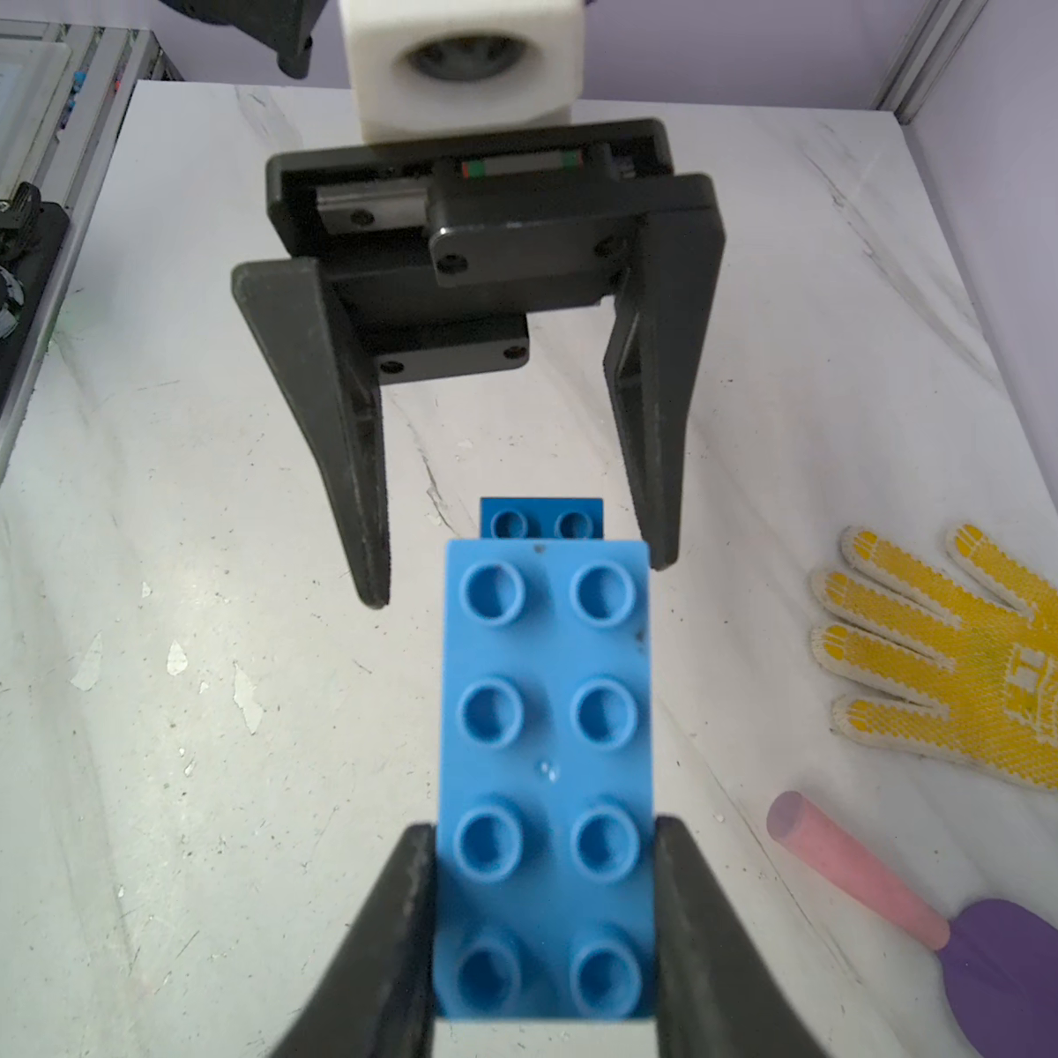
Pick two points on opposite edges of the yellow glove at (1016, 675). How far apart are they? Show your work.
Real size ≈ 12.7 cm
Endpoints: (992, 773), (1041, 578)
Apparent size = √((1041 - 992)² + (773 - 578)²) = 201 px
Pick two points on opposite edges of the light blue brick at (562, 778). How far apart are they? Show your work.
Real size ≈ 3.1 cm
Endpoints: (441, 778), (651, 778)
Apparent size = 651 - 441 = 210 px
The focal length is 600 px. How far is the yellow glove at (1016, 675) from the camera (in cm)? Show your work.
Distance from the camera = focal length · real size / apparent size = 600 · 12.7 / 201 = 37.9 cm
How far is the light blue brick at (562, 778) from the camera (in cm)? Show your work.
Distance from the camera = focal length · real size / apparent size = 600 · 3.1 / 210 = 8.9 cm
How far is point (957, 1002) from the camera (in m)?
0.302
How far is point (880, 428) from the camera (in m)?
0.437
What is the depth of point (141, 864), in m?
0.300
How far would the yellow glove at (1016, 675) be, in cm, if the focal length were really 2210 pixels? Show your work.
Distance from the camera = focal length · real size / apparent size = 2210 · 12.7 / 201 = 139.6 cm
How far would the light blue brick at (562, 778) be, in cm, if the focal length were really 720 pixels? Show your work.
Distance from the camera = focal length · real size / apparent size = 720 · 3.1 / 210 = 10.6 cm
